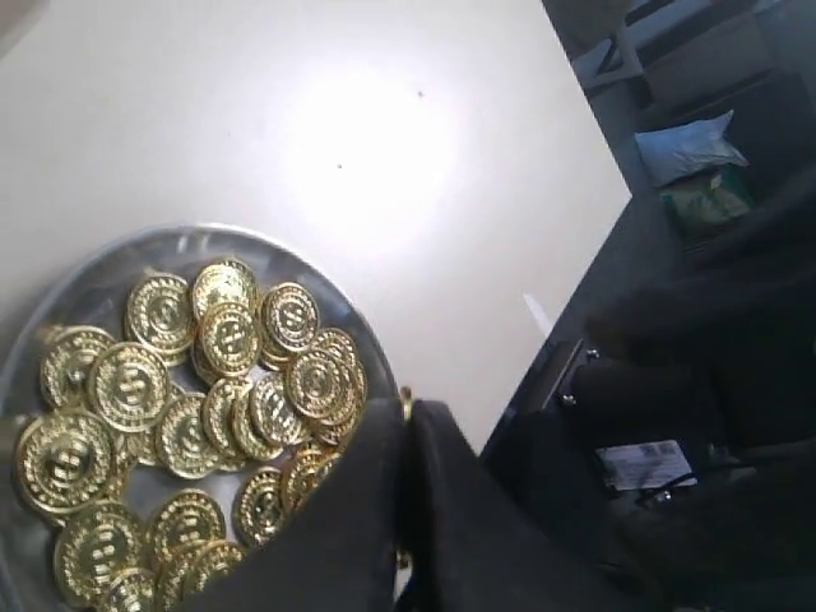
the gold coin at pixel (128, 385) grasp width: 3.3 centimeters.
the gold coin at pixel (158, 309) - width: 2.7 centimeters.
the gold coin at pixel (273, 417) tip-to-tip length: 3.4 centimeters.
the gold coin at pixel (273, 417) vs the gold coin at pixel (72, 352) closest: The gold coin at pixel (72, 352).
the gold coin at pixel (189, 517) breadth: 1.9 centimeters.
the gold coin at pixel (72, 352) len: 3.1 centimeters.
